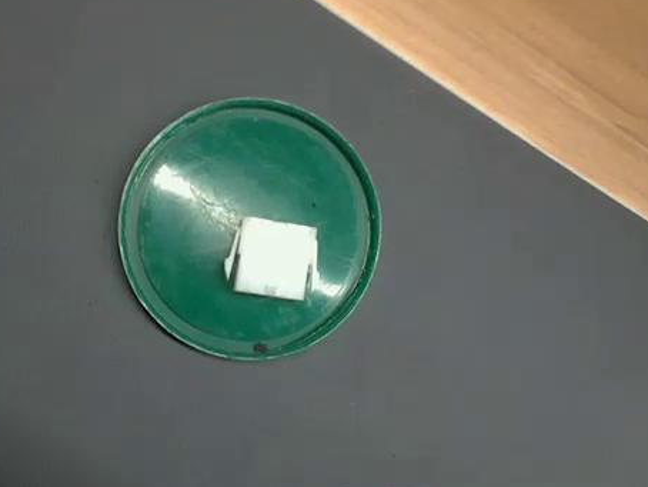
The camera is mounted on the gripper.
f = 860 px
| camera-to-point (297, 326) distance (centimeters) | 30 |
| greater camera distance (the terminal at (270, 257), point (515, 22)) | point (515, 22) |
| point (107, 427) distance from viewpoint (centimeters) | 28 |
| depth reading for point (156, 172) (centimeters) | 29 |
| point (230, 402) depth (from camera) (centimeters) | 29 |
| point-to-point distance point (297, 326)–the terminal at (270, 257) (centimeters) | 3 |
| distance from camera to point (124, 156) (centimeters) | 29 |
